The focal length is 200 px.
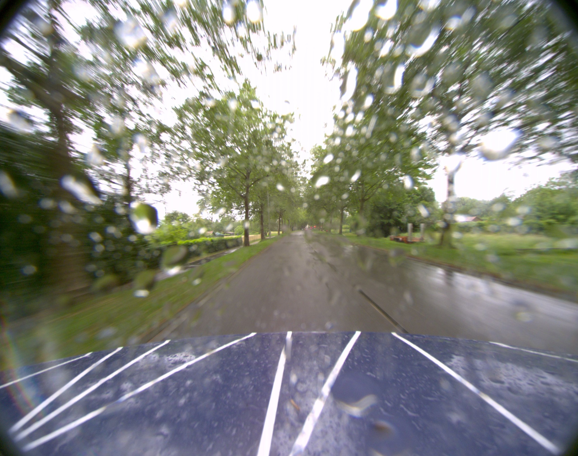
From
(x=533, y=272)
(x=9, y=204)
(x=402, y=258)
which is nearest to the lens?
(x=533, y=272)

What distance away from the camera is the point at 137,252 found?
12287mm

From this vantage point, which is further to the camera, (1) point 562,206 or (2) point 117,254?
(1) point 562,206

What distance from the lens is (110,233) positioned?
12267 millimetres

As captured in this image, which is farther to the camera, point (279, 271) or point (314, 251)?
point (314, 251)

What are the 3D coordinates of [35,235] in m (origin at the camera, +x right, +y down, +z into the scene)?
(-9.55, 0.19, 7.62)

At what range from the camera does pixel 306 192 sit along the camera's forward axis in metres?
39.3

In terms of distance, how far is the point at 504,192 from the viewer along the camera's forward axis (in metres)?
35.4

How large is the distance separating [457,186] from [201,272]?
45.3 ft

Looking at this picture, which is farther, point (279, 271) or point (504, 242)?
point (504, 242)

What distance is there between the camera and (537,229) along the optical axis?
22.1m

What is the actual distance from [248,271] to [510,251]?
58.8 feet

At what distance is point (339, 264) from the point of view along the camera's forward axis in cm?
894

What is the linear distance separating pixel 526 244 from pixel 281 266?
1943 cm

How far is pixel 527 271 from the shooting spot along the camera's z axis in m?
5.60

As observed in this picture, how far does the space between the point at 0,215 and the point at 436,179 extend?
102 ft

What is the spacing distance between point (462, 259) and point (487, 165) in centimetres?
976

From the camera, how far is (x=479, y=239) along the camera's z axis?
771 inches

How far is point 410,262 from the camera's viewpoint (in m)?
9.51

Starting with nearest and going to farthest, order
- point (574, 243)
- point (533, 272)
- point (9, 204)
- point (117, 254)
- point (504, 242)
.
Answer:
1. point (533, 272)
2. point (9, 204)
3. point (117, 254)
4. point (574, 243)
5. point (504, 242)

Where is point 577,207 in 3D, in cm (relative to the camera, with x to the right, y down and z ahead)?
(3837, -300, 2712)

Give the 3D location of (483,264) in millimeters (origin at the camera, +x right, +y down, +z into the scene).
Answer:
(6481, 1160, 6815)

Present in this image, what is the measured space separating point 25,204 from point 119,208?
18.7 feet
